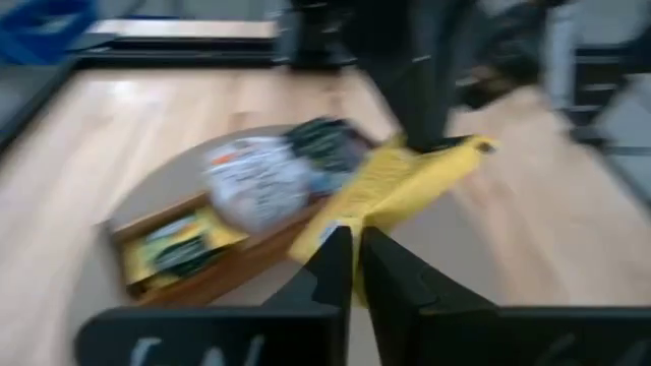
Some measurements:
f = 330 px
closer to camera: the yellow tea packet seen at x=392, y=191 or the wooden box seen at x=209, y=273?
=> yellow tea packet
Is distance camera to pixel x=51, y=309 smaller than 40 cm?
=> Yes
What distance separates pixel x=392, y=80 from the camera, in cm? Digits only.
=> 15.0
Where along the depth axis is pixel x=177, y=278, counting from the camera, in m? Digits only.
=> 0.224
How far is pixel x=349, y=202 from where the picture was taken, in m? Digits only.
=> 0.121
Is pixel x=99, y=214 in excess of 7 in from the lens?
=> Yes
